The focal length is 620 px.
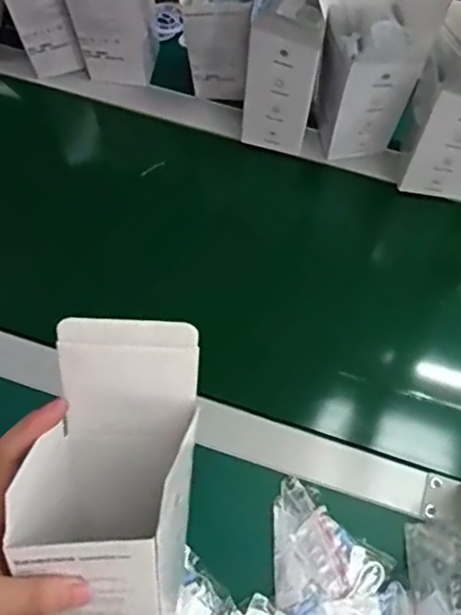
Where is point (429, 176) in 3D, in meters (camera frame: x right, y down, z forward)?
(0.214, -0.140, 0.652)

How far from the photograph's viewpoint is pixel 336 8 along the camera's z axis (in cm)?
57.6

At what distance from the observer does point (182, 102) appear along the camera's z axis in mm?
792

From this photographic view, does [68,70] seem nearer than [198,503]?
No

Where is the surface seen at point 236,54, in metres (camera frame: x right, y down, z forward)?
(0.006, -0.275, 0.662)

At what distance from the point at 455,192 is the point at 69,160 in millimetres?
631

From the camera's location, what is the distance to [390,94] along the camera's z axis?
60.5cm

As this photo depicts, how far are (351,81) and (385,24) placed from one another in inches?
2.34

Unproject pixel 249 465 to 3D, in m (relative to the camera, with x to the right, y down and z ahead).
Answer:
(0.017, 0.142, 0.569)

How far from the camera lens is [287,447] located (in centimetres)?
116.3

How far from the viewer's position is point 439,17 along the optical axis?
1.757ft

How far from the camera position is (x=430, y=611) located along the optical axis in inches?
19.23

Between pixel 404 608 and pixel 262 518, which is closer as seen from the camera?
pixel 404 608

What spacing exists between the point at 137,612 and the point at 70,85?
0.64m

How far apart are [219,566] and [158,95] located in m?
0.55

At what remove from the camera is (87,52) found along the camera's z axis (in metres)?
0.71

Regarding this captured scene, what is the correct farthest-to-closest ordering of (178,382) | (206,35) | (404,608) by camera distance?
(206,35)
(404,608)
(178,382)

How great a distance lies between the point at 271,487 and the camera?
1.844 feet

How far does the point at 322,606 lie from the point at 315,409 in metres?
0.86

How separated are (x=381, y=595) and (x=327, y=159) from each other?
0.45 metres

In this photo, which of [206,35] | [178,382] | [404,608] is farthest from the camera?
[206,35]

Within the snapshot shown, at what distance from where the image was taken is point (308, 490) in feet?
1.84

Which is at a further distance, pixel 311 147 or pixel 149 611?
pixel 311 147
